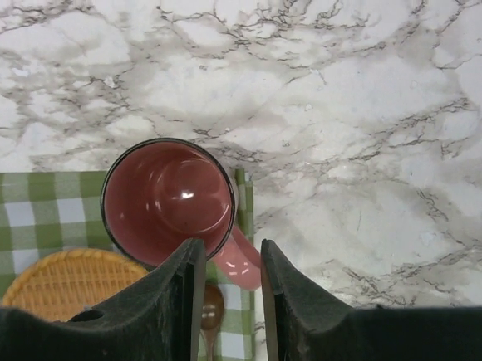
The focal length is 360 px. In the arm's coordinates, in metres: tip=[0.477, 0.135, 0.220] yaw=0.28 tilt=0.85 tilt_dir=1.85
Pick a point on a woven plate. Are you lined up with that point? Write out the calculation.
Woven plate: pixel (77, 277)
Where the gripper would land if lowered straight down: (242, 215)
Error right in the image ≈ -0.157 m
Error up in the image ≈ -0.057 m
Image right, in the arm's axes = (cos(yaw), sin(yaw)) = (cos(0.28), sin(0.28)) = (0.961, 0.276)
Image up, in the arm's axes = (-sin(yaw), cos(yaw)) = (-0.276, 0.961)
Move = error right · image right + error up · image up = -0.157 · (0.961, 0.276) + (-0.057) · (-0.276, 0.961) = (-0.135, -0.098) m
Goal = tip + move = (0.477, 0.135) + (-0.135, -0.098) = (0.342, 0.037) m
Length of the move = √((-0.135)² + (-0.098)²) = 0.167 m
Lined up (within 0.02 m)? 0.167 ≥ 0.02, so no
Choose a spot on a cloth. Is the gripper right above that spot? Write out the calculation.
Cloth: pixel (26, 215)
Where the gripper would land if lowered straight down: (242, 215)
Error right in the image ≈ -0.211 m
Error up in the image ≈ 0.002 m
Image right, in the arm's axes = (cos(yaw), sin(yaw)) = (cos(0.28), sin(0.28)) = (0.961, 0.276)
Image up, in the arm's axes = (-sin(yaw), cos(yaw)) = (-0.276, 0.961)
Move = error right · image right + error up · image up = -0.211 · (0.961, 0.276) + 0.002 · (-0.276, 0.961) = (-0.203, -0.056) m
Goal = tip + move = (0.477, 0.135) + (-0.203, -0.056) = (0.274, 0.079) m
Length of the move = √((-0.203)² + (-0.056)²) = 0.211 m
Lined up (within 0.02 m)? 0.211 ≥ 0.02, so no
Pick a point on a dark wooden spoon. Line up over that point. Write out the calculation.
Dark wooden spoon: pixel (214, 304)
Where the gripper would land if lowered straight down: (242, 215)
Error right in the image ≈ -0.027 m
Error up in the image ≈ -0.084 m
Image right, in the arm's axes = (cos(yaw), sin(yaw)) = (cos(0.28), sin(0.28)) = (0.961, 0.276)
Image up, in the arm's axes = (-sin(yaw), cos(yaw)) = (-0.276, 0.961)
Move = error right · image right + error up · image up = -0.027 · (0.961, 0.276) + (-0.084) · (-0.276, 0.961) = (-0.003, -0.088) m
Goal = tip + move = (0.477, 0.135) + (-0.003, -0.088) = (0.474, 0.047) m
Length of the move = √((-0.003)² + (-0.088)²) = 0.088 m
Lined up already (within 0.02 m)? 0.088 ≥ 0.02, so no
